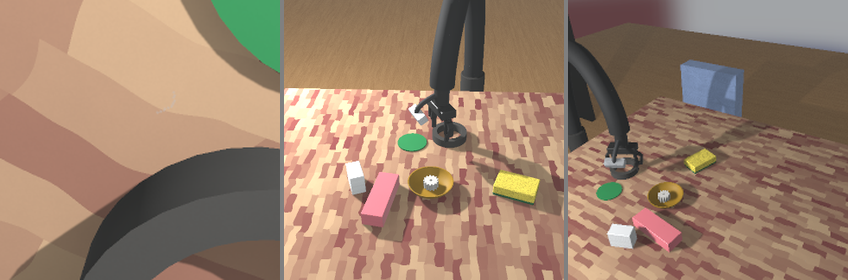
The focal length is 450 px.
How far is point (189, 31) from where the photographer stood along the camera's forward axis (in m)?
0.111

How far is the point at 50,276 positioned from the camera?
5.75 inches

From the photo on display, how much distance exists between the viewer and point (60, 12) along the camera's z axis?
11.3 cm

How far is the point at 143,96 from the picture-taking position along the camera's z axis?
0.389 ft
